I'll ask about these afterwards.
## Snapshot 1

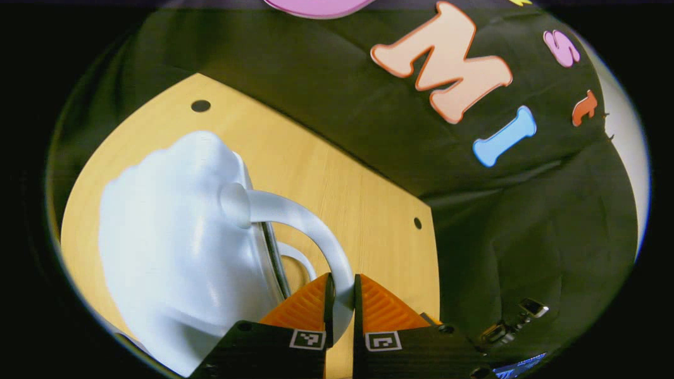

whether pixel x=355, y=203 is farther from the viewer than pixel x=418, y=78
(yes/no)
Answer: Yes
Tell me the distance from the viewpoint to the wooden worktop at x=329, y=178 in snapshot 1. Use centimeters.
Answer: 57.7 cm
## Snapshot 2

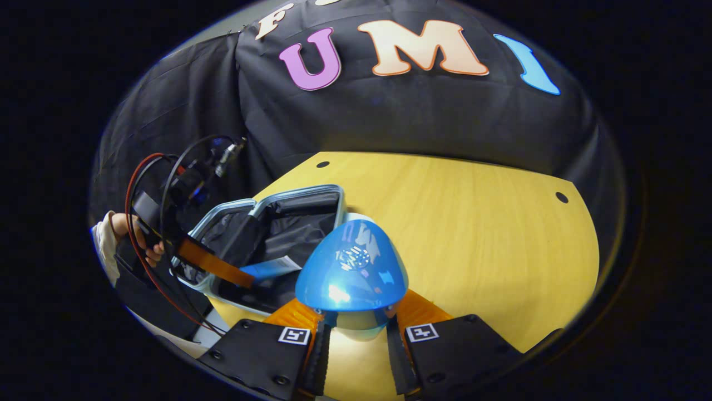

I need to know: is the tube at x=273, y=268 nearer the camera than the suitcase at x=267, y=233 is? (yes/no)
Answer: Yes
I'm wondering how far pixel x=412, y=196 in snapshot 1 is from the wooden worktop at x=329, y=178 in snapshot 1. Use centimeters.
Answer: 44.6 cm
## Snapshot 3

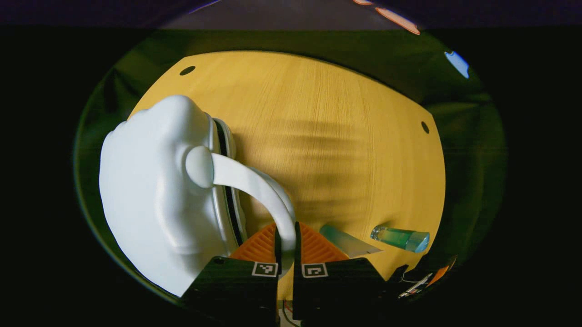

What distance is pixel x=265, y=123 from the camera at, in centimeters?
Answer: 27.0 cm
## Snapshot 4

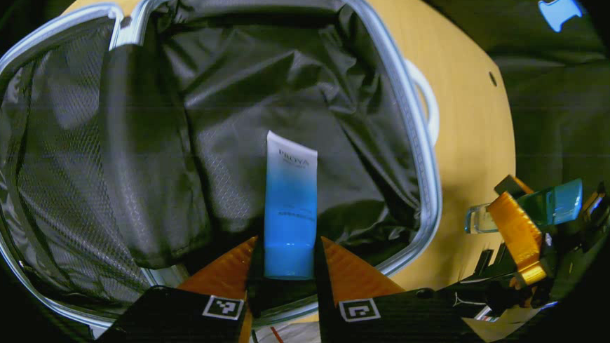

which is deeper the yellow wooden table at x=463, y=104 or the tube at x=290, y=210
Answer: The yellow wooden table
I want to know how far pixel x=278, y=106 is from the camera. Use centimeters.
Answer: 19.2 cm
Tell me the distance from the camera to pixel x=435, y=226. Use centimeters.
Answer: 18.2 cm
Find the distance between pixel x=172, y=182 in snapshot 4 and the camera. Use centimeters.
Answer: 12.4 cm
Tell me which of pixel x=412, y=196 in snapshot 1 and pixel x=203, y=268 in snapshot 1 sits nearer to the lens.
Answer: Pixel x=203, y=268 in snapshot 1
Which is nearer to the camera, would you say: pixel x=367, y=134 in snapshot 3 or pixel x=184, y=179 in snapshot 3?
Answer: Pixel x=184, y=179 in snapshot 3
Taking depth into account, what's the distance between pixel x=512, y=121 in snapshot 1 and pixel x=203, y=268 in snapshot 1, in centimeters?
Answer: 77.8 cm
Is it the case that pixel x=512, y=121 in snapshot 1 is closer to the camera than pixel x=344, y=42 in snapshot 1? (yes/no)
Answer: No
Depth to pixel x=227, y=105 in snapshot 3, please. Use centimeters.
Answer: 26.8 cm
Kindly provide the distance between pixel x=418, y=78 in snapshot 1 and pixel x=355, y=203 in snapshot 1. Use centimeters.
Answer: 42.7 cm
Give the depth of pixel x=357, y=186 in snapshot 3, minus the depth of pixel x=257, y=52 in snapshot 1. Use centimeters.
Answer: -10.9 cm
